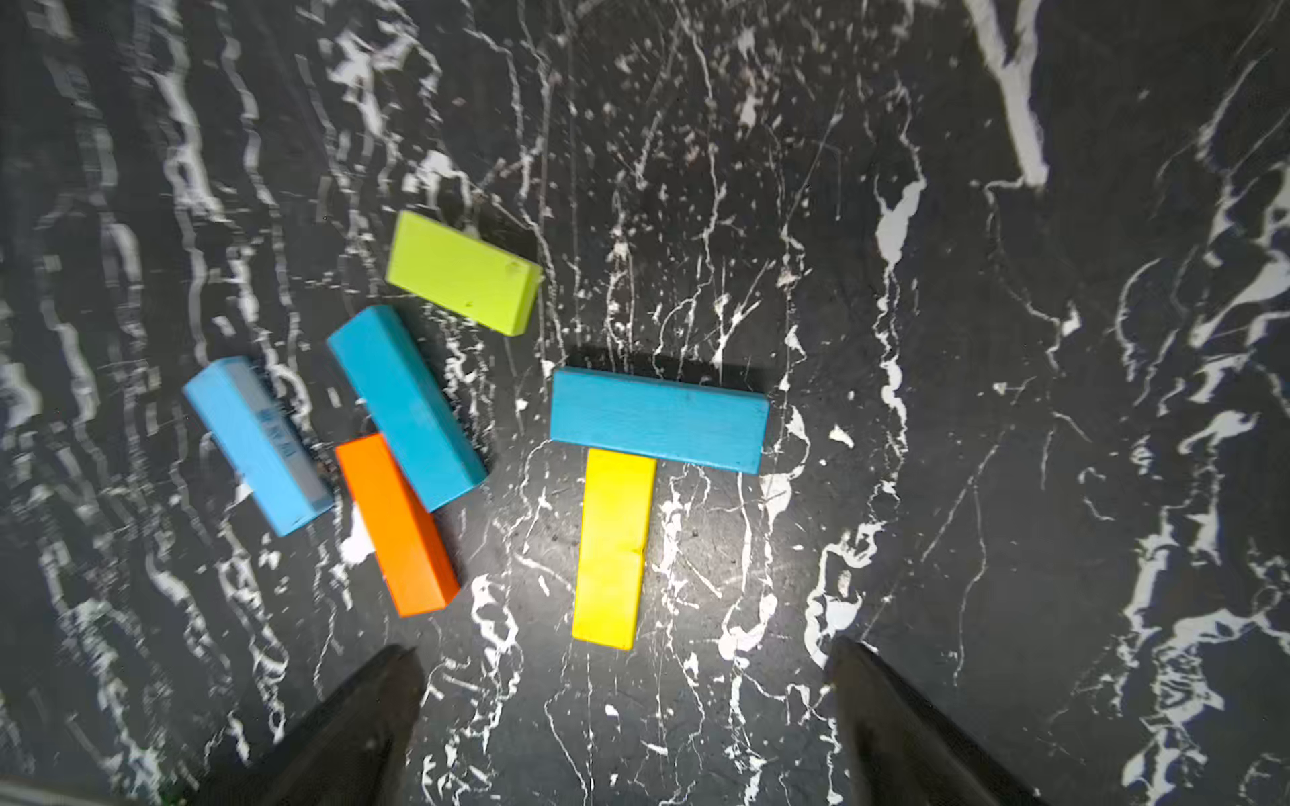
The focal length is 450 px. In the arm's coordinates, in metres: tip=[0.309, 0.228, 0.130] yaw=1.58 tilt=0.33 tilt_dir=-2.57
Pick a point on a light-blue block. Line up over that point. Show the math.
Light-blue block: at (373, 348)
Spot straight below the gripper: (675, 477)
Error right in the image ~ -0.138 m
Error up in the image ~ 0.054 m
Image right, in the arm's axes = (cos(yaw), sin(yaw)) = (cos(1.58), sin(1.58)) = (-0.009, 1.000)
Image up, in the arm's axes = (-sin(yaw), cos(yaw)) = (-1.000, -0.009)
Move = error right * image right + error up * image up = -0.138 * (-0.009, 1.000) + 0.054 * (-1.000, -0.009) = (-0.053, -0.138) m
Goal = tip + move = (0.309, 0.228) + (-0.053, -0.138) = (0.256, 0.090) m
Distance to move = sqrt((-0.053)**2 + (-0.138)**2) = 0.148 m
Already lined up (within 0.02 m)? 0.148 >= 0.02, so no
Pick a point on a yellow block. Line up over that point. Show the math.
Yellow block: at (615, 499)
Spot straight below the gripper: (675, 477)
Error right in the image ~ -0.025 m
Error up in the image ~ -0.007 m
Image right, in the arm's axes = (cos(yaw), sin(yaw)) = (cos(1.58), sin(1.58)) = (-0.009, 1.000)
Image up, in the arm's axes = (-sin(yaw), cos(yaw)) = (-1.000, -0.009)
Move = error right * image right + error up * image up = -0.025 * (-0.009, 1.000) + (-0.007) * (-1.000, -0.009) = (0.007, -0.025) m
Goal = tip + move = (0.309, 0.228) + (0.007, -0.025) = (0.316, 0.203) m
Distance to move = sqrt(0.007**2 + (-0.025)**2) = 0.026 m
Already lined up (within 0.02 m)? 0.026 >= 0.02, so no
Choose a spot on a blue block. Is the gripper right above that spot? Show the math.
Blue block: at (226, 393)
Spot straight below the gripper: (675, 477)
Error right in the image ~ -0.222 m
Error up in the image ~ 0.032 m
Image right, in the arm's axes = (cos(yaw), sin(yaw)) = (cos(1.58), sin(1.58)) = (-0.009, 1.000)
Image up, in the arm's axes = (-sin(yaw), cos(yaw)) = (-1.000, -0.009)
Move = error right * image right + error up * image up = -0.222 * (-0.009, 1.000) + 0.032 * (-1.000, -0.009) = (-0.030, -0.222) m
Goal = tip + move = (0.309, 0.228) + (-0.030, -0.222) = (0.279, 0.006) m
Distance to move = sqrt((-0.030)**2 + (-0.222)**2) = 0.224 m
Lined up (within 0.02 m)? 0.224 >= 0.02, so no
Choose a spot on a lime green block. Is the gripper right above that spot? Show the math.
Lime green block: at (459, 273)
Spot straight below the gripper: (675, 477)
Error right in the image ~ -0.091 m
Error up in the image ~ 0.085 m
Image right, in the arm's axes = (cos(yaw), sin(yaw)) = (cos(1.58), sin(1.58)) = (-0.009, 1.000)
Image up, in the arm's axes = (-sin(yaw), cos(yaw)) = (-1.000, -0.009)
Move = error right * image right + error up * image up = -0.091 * (-0.009, 1.000) + 0.085 * (-1.000, -0.009) = (-0.084, -0.092) m
Goal = tip + move = (0.309, 0.228) + (-0.084, -0.092) = (0.225, 0.136) m
Distance to move = sqrt((-0.084)**2 + (-0.092)**2) = 0.125 m
Lined up (within 0.02 m)? 0.125 >= 0.02, so no
